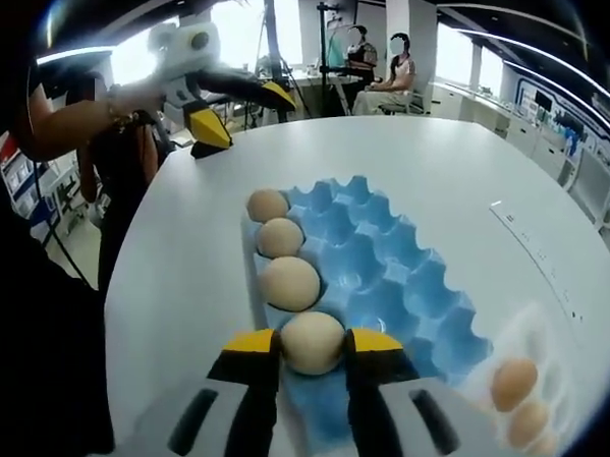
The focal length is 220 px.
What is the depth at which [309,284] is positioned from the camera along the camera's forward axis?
13.9 centimetres

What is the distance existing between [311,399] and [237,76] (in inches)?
12.12

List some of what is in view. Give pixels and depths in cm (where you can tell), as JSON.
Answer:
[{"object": "clear tray", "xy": [540, 330]}, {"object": "blue egg tray", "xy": [391, 284], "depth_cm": 14.1}]

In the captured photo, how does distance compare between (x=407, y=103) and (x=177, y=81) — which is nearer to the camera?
(x=177, y=81)

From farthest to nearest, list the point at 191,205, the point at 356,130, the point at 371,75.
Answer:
the point at 371,75 → the point at 356,130 → the point at 191,205

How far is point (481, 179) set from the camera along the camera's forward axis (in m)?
0.304

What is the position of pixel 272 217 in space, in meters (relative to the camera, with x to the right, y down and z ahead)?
(-0.032, -0.011, 0.206)

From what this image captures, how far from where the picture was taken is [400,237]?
0.185 m

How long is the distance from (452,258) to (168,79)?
372 mm

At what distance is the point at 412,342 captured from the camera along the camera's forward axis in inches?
4.46

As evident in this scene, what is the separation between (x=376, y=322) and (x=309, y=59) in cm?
452.6

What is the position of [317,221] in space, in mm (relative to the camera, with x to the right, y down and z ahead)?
(12, -7, 209)

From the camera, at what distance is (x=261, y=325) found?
0.164 meters

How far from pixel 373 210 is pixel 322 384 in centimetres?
17.2

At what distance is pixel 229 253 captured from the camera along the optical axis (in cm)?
22.2

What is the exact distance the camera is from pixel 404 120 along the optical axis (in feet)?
1.775

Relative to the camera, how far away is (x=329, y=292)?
13.8 cm

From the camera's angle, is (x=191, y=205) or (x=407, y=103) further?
(x=407, y=103)
